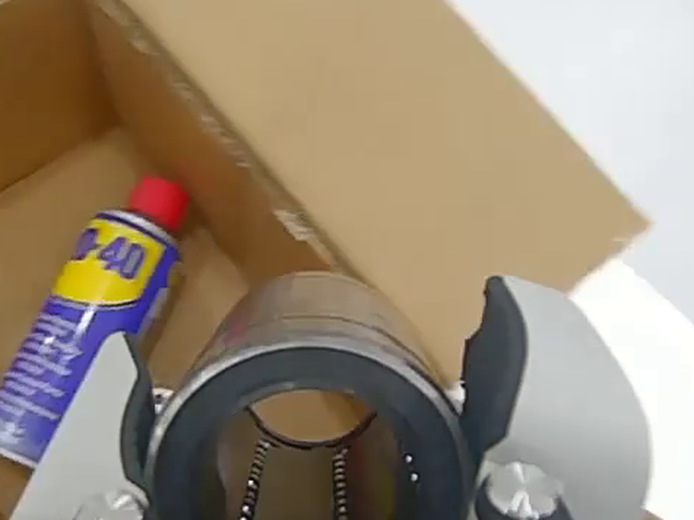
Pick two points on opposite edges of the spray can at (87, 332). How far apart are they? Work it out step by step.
True span: about 19.3 cm
Opposite edges: (19, 460), (169, 181)
Span in the image = sqrt((169 - 19)^2 + (460 - 181)^2) = 317 px
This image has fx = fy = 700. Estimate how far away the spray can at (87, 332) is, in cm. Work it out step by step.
Depth = focal length * true span / span in the image = 700 * 19.3 / 317 = 42.6 cm
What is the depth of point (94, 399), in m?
0.109
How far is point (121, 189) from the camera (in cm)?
48.8
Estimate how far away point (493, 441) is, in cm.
9.6
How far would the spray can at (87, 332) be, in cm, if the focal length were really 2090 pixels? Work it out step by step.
Depth = focal length * true span / span in the image = 2090 * 19.3 / 317 = 127.2 cm
